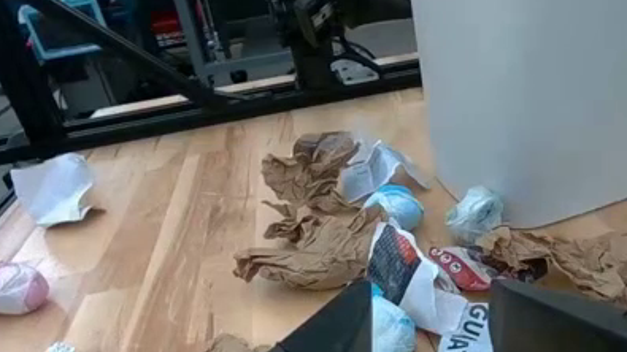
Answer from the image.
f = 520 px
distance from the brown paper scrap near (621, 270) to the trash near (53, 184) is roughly 54 cm
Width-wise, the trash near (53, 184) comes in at 8 cm.
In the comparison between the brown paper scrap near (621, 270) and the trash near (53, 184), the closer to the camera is the brown paper scrap.
